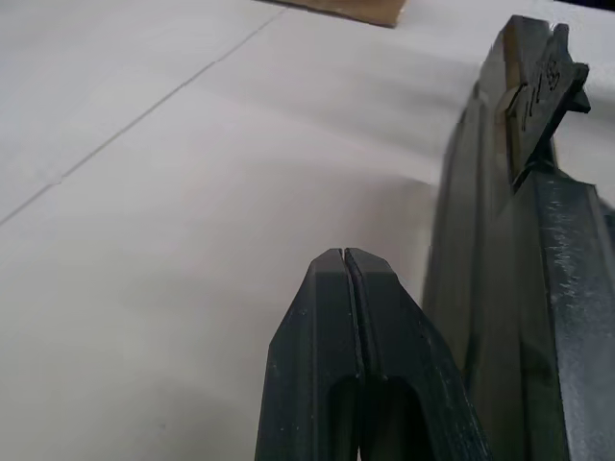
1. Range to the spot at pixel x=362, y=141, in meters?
0.238 m
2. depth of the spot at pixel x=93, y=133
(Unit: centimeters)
22.6 cm
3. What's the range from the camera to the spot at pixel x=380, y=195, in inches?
8.1 in
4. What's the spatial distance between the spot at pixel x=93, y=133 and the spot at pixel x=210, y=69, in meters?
0.104 m
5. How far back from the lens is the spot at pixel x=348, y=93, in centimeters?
27.6 cm
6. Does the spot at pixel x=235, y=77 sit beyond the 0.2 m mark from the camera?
yes
